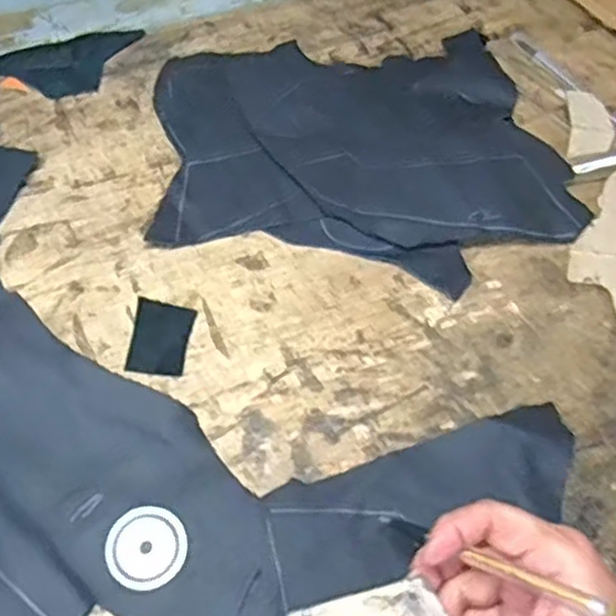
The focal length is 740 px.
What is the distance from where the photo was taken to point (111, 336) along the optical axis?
0.453 meters

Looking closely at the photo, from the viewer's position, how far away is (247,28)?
0.639 meters

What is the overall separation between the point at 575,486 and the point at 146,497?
9.18 inches

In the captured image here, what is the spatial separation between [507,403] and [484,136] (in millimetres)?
213

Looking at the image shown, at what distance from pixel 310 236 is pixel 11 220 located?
20.8cm

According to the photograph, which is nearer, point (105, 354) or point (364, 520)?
point (364, 520)

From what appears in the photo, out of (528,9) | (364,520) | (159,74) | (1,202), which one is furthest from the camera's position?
(528,9)

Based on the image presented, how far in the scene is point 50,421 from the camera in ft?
1.349

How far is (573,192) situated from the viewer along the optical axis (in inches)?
21.13

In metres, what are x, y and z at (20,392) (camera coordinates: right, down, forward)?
(-0.164, 0.048, 0.415)

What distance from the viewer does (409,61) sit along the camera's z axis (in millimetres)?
621

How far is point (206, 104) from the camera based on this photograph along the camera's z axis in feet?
1.866

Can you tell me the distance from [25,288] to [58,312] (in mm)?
32

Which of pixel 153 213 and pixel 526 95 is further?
pixel 526 95

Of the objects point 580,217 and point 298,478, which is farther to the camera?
point 580,217

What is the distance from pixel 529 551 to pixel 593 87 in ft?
1.404

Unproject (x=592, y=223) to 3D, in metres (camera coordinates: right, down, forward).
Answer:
(0.198, -0.060, 0.520)

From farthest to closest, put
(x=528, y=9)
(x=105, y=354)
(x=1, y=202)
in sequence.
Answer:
(x=528, y=9), (x=1, y=202), (x=105, y=354)

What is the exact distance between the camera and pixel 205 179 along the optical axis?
52.5cm

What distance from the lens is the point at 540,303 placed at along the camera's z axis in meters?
0.486

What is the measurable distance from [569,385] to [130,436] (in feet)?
0.854

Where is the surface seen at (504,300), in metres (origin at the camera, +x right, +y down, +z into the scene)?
(0.127, -0.005, 0.486)

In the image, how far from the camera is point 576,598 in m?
0.316
